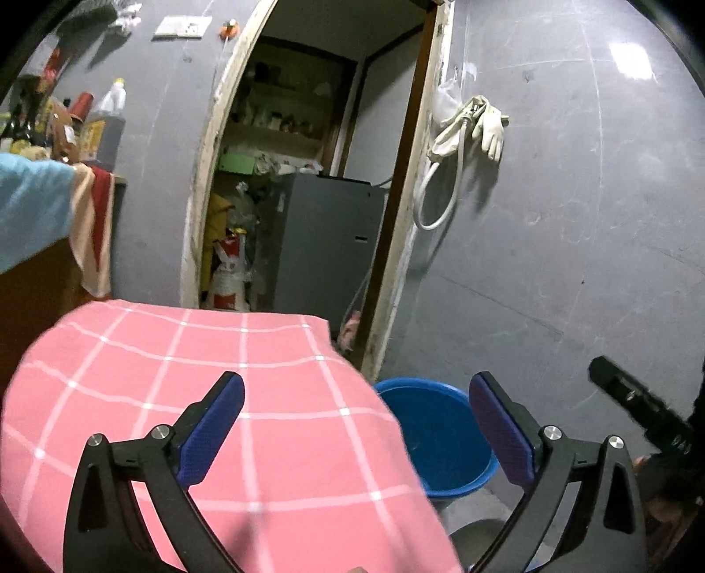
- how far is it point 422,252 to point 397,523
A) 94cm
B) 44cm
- A) 94cm
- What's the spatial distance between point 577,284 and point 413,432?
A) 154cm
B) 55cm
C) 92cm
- B) 55cm
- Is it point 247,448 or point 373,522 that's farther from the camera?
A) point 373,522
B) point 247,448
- B) point 247,448
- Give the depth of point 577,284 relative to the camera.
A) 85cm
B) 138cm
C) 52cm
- C) 52cm
